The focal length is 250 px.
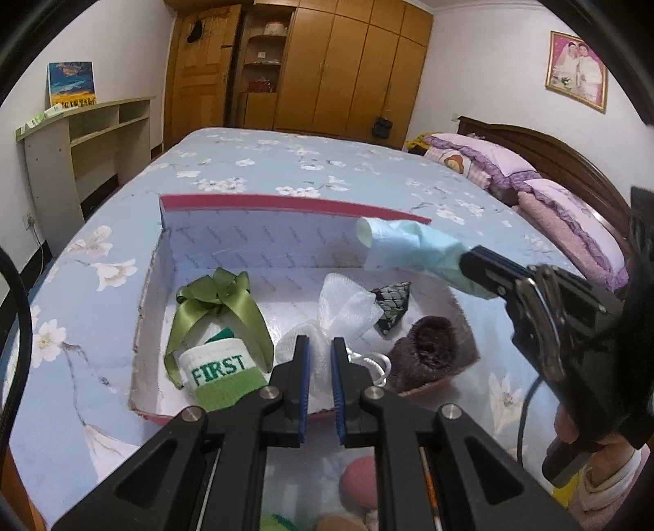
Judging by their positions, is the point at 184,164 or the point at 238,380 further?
the point at 184,164

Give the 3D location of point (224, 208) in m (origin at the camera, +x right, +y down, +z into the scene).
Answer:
(-0.080, -0.061, 0.202)

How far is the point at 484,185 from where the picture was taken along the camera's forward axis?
3.379 feet

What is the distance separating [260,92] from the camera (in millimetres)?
2186

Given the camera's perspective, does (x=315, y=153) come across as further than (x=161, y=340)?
Yes

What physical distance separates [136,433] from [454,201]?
925 mm

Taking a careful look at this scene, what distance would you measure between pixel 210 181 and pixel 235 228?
321 mm

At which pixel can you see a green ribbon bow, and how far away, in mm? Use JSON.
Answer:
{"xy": [217, 292], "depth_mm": 217}

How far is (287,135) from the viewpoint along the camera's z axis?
3.504 feet

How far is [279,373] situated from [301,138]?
4.038 ft

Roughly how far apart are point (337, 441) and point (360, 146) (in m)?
1.372

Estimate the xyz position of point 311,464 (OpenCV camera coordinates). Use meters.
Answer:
(-0.003, 0.135, 0.147)

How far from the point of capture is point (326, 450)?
157 mm

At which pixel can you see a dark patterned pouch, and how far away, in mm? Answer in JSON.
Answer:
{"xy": [390, 304], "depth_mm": 235}

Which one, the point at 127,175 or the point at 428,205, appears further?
the point at 127,175

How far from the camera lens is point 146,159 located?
4.957ft

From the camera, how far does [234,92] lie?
2291mm

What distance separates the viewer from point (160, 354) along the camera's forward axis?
17.5 centimetres

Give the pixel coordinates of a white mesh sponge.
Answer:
(343, 314)

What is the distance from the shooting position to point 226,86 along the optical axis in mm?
2136

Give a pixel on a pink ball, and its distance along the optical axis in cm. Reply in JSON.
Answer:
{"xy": [360, 478], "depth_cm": 12.4}
